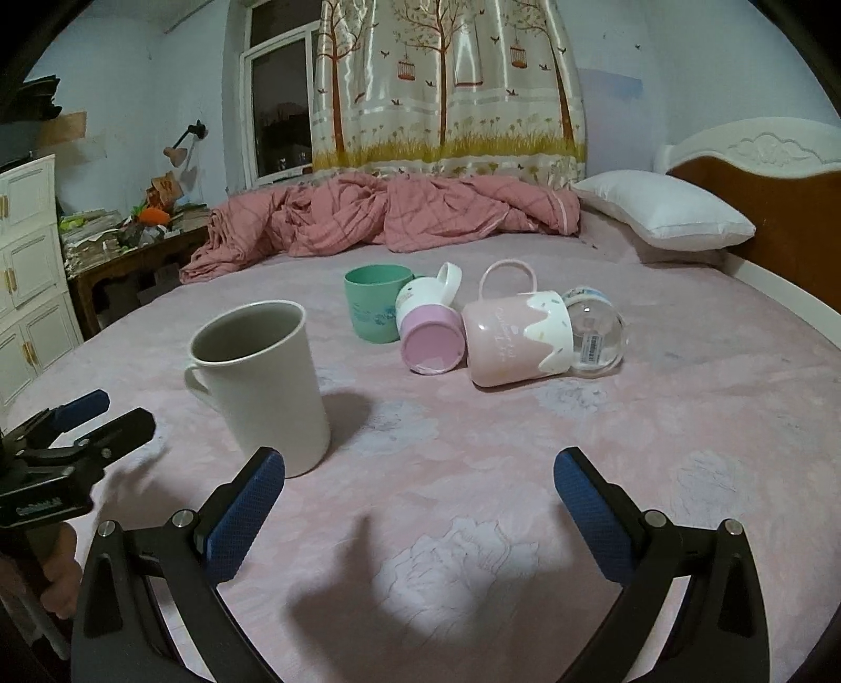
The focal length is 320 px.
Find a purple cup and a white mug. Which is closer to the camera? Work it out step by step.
Purple cup: pixel (430, 330), depth: about 31.0 cm
White mug: pixel (424, 290), depth: about 35.6 cm
Compare the depths: 31.0 < 35.6
Closer: purple cup
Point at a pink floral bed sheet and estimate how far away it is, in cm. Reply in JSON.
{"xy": [430, 553], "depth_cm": 14.6}
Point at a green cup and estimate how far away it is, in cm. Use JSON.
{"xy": [372, 288], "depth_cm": 38.6}
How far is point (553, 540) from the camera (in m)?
0.141
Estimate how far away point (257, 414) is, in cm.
17.6
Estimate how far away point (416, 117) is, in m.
1.112
